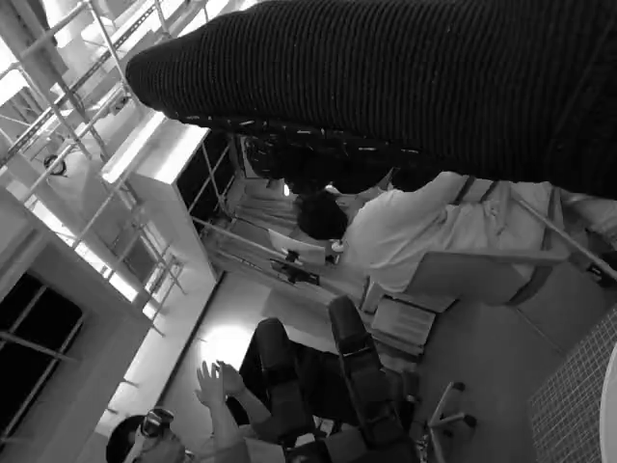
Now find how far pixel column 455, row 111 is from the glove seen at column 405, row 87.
0.4 in.

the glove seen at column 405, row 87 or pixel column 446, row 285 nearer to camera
The glove seen at column 405, row 87.

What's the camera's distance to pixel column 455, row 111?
2.9 in.

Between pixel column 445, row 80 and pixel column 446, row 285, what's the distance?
45.9 in.

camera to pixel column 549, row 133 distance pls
2.7 in.

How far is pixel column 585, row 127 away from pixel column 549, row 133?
0.2 in.

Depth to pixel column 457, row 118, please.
2.9 in.

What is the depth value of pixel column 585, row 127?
2.5 in.

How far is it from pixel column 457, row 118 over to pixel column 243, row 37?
1.9 in.

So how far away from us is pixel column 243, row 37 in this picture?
3.3 in.

